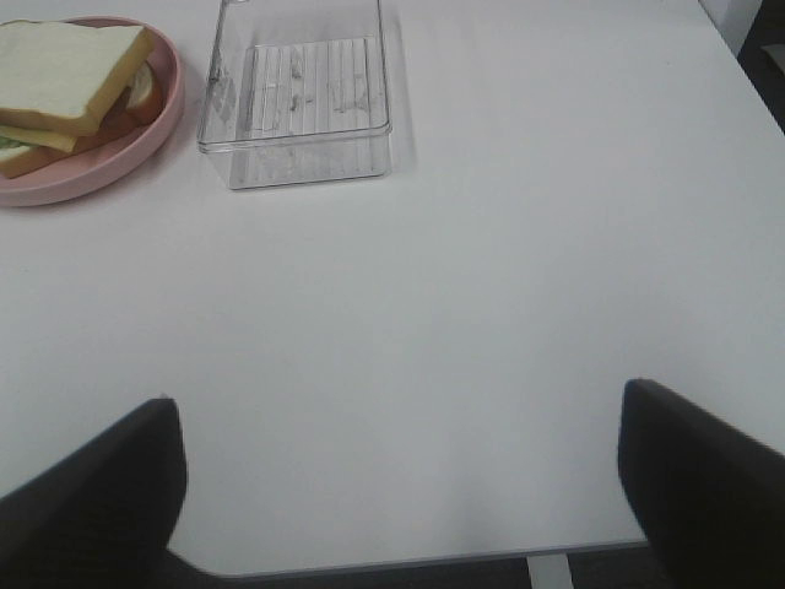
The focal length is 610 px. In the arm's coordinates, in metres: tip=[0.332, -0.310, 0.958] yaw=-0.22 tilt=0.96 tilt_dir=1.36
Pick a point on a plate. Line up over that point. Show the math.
Plate: at (86, 172)
Going straight down, the gripper lands: below the picture
Error right in the picture ~ -0.211 m
Error up in the picture ~ 0.265 m
Picture right, in the arm's axes = (cos(yaw), sin(yaw)) = (cos(-0.22), sin(-0.22)) = (0.976, -0.218)
Picture up, in the arm's axes = (-sin(yaw), cos(yaw)) = (0.218, 0.976)
Move = error right * picture right + error up * picture up = -0.211 * (0.976, -0.218) + 0.265 * (0.218, 0.976) = (-0.148, 0.305) m
New position = tip + move = (0.332, -0.310) + (-0.148, 0.305) = (0.184, -0.005) m
Distance to move = sqrt((-0.148)**2 + 0.305**2) = 0.339 m
Lined up to begin with (within 0.02 m)? 0.339 >= 0.02, so no
